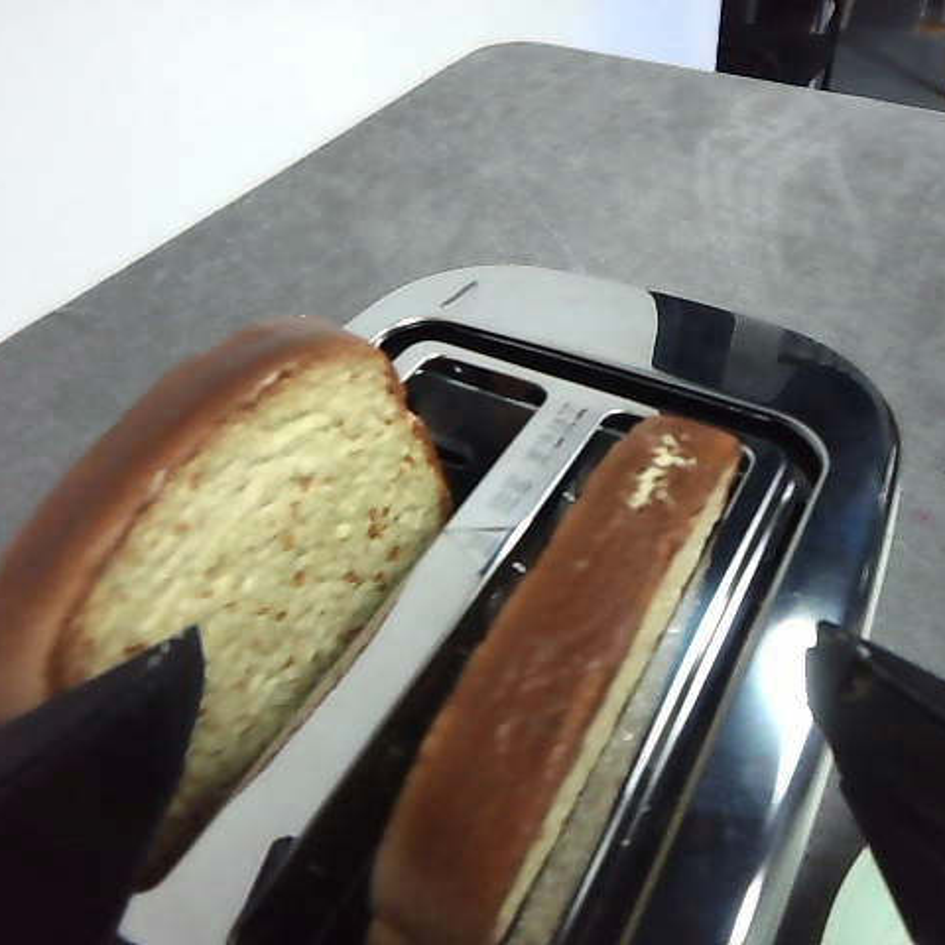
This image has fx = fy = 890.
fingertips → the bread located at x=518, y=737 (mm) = 18
